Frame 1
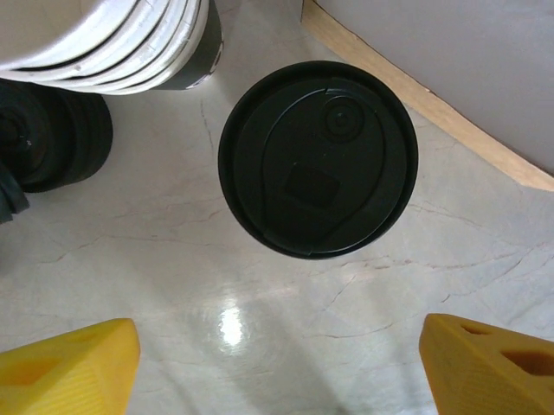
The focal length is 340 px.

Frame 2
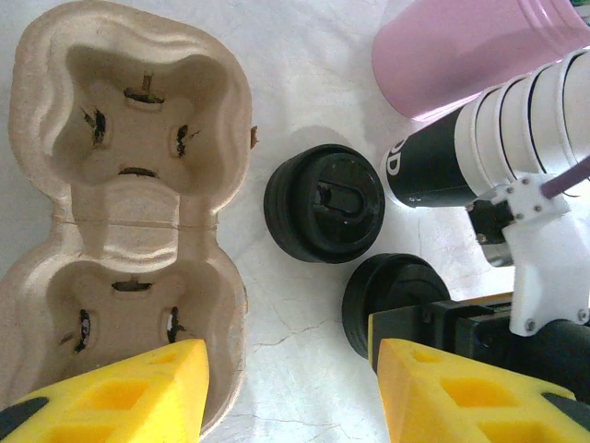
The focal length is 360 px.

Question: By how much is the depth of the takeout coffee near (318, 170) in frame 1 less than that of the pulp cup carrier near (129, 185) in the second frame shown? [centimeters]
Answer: 3.4

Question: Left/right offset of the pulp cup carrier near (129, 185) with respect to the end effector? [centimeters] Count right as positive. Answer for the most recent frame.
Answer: -7.8

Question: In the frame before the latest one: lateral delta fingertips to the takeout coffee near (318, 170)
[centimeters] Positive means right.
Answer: 1.7

